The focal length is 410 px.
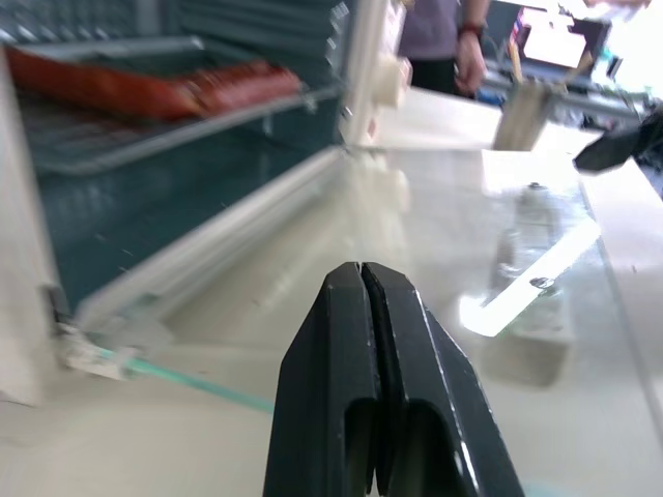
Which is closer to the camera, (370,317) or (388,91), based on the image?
(370,317)

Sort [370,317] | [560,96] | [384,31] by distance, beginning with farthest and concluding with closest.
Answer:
[560,96]
[384,31]
[370,317]

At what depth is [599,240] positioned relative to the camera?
0.36m

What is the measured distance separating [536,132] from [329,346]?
0.54 metres

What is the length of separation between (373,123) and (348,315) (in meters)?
0.31

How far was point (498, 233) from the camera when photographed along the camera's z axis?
1.103 ft

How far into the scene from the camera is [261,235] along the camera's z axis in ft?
0.76

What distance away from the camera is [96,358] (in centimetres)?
13.9

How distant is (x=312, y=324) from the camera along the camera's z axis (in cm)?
7.2

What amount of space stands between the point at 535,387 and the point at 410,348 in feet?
0.60

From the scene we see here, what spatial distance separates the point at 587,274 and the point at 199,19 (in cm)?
37.3

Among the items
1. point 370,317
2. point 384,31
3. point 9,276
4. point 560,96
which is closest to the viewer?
point 370,317

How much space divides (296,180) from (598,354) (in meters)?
0.21

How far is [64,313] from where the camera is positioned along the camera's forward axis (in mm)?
133

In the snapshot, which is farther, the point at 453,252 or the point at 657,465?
the point at 453,252

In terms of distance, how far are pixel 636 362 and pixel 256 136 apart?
0.33 meters

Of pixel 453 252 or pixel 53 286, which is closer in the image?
pixel 53 286

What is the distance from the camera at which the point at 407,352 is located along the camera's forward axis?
0.06 metres

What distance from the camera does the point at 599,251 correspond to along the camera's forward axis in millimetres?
346

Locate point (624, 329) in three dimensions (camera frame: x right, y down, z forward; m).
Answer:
(0.193, 0.053, 0.264)

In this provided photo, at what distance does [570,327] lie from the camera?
0.25 m

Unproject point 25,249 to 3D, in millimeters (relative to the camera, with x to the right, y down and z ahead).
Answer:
(-87, 0, 114)

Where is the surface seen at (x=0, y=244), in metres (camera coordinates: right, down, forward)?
(-0.090, -0.001, 0.110)
